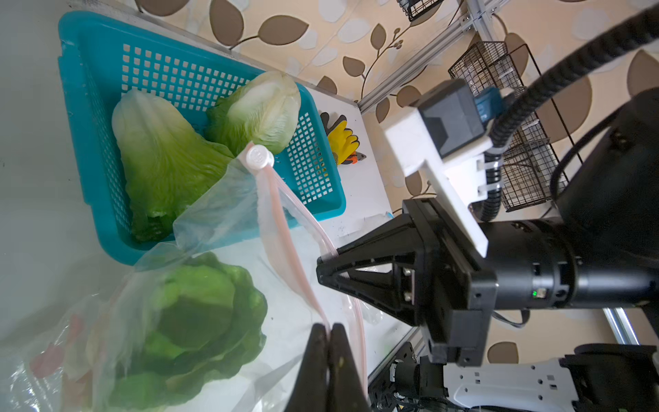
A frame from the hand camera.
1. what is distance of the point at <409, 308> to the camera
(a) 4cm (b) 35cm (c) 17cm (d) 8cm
c
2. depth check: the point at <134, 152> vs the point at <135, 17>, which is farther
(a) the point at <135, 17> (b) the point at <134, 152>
a
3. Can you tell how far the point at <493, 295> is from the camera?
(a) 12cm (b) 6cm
a
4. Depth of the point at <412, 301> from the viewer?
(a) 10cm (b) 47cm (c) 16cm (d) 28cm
c
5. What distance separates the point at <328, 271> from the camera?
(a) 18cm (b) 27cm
a
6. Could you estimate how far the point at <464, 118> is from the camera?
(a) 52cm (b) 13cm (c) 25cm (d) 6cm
b
